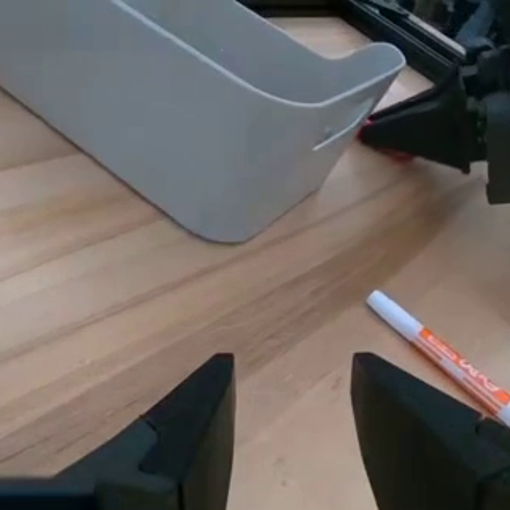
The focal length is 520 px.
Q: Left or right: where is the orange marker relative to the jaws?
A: right
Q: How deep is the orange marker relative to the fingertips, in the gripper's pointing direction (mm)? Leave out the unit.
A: 103
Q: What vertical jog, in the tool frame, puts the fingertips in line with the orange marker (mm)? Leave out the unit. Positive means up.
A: -67
